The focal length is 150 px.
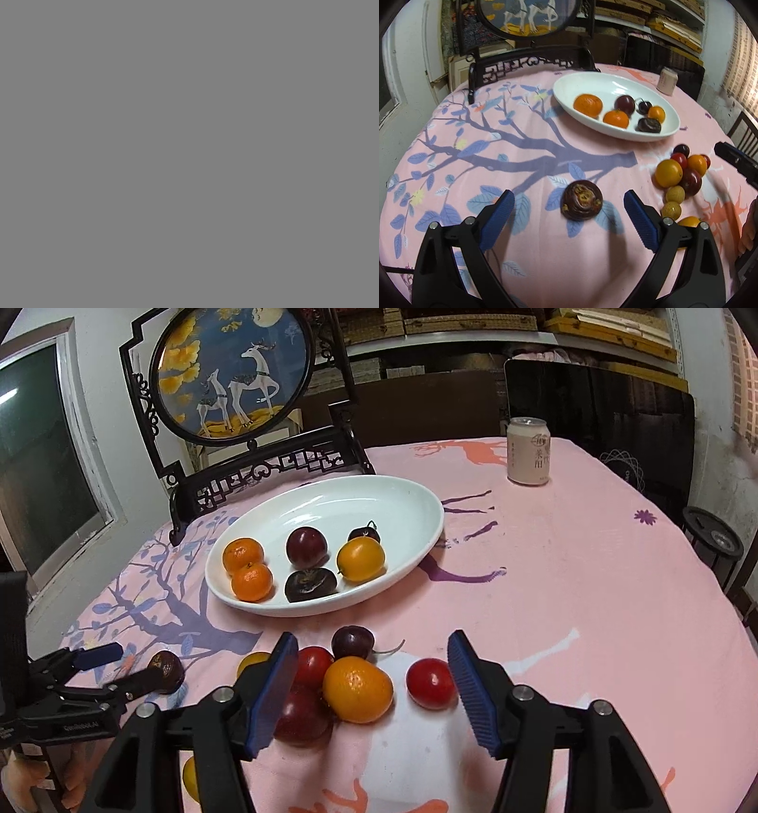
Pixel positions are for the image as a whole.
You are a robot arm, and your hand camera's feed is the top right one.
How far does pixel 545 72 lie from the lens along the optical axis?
1.329 ft

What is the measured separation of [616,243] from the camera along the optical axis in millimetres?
111

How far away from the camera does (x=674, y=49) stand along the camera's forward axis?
81.2 centimetres

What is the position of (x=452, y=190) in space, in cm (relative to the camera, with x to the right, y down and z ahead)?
(-14.5, 5.0, 13.2)

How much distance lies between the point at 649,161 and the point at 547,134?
150mm

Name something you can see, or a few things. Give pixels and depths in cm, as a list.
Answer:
- dark mangosteen (582, 200): 12.3 cm
- white oval dish (658, 136): 16.6 cm

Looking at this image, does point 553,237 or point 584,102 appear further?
point 584,102

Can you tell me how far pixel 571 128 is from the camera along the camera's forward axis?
217 mm

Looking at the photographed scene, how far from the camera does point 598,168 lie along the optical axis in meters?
0.17

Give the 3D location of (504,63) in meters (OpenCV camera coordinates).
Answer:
(-0.177, -0.239, 0.321)

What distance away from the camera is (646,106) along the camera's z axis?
24.4 centimetres

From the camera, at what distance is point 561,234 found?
0.383ft

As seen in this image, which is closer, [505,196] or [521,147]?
[505,196]

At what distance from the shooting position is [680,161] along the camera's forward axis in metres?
0.15

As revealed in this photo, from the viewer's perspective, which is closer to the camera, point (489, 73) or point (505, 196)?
point (505, 196)

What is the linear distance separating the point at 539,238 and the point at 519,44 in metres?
1.21

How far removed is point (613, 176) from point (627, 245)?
0.08m

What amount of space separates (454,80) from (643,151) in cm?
141.9
